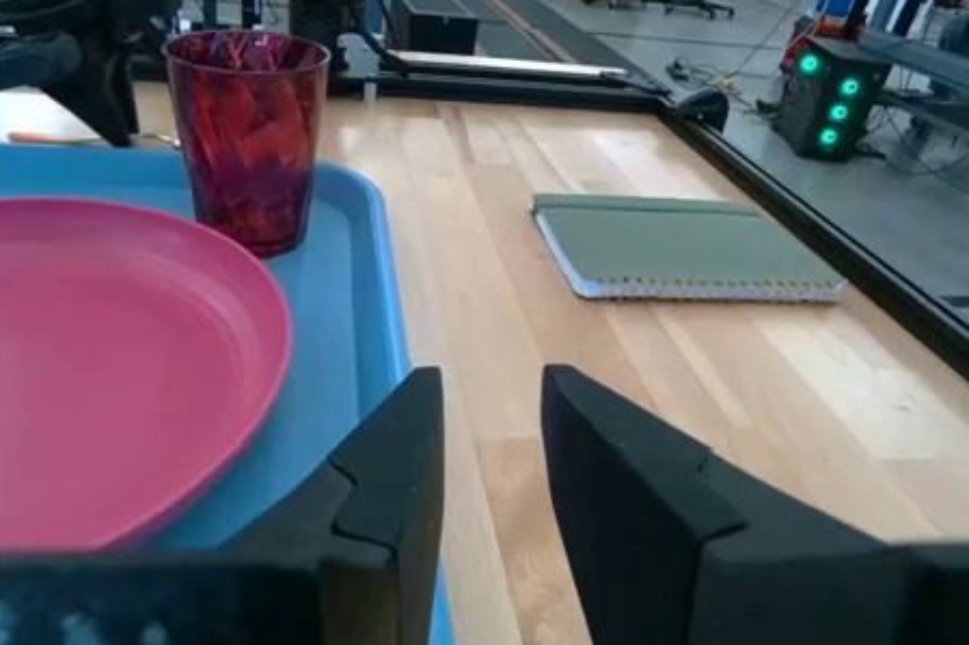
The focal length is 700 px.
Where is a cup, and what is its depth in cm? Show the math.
Position in the image: (249, 76)
Opposite edges: (180, 136), (316, 148)
Size in pixels = √((316 − 180)² + (148 − 136)²) = 137 px
True size ≈ 7.2 cm
Distance = focal length × true size ÷ size in pixels = 700 × 7.2 ÷ 137 = 36.8 cm
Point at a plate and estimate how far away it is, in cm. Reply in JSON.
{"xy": [18, 350], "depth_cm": 31.1}
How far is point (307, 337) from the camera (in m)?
0.353
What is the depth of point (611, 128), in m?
0.710
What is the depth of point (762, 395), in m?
0.356
